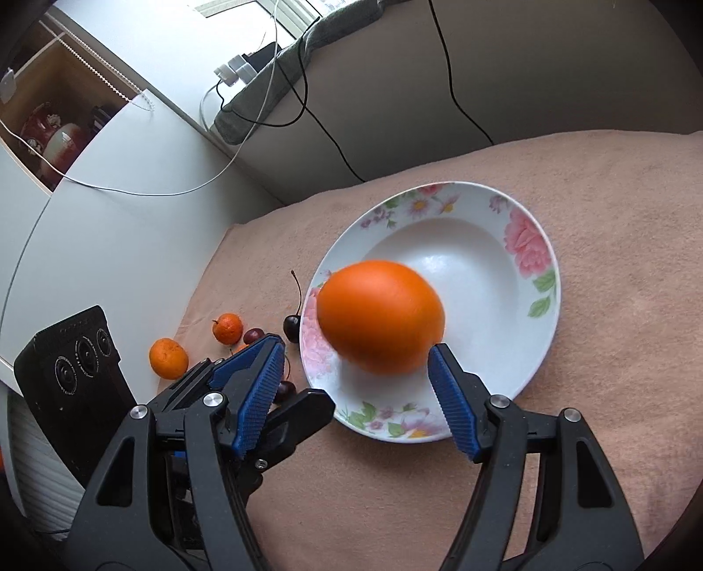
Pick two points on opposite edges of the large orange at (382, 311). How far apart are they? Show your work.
Physical size ≈ 5.8 cm
Edge pixels: (349, 360), (412, 270)
Size in the image = √((412 - 349)² + (360 - 270)²) = 110 px
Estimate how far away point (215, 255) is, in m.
0.514
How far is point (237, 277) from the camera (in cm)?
39.9
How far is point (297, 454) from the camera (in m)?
0.177
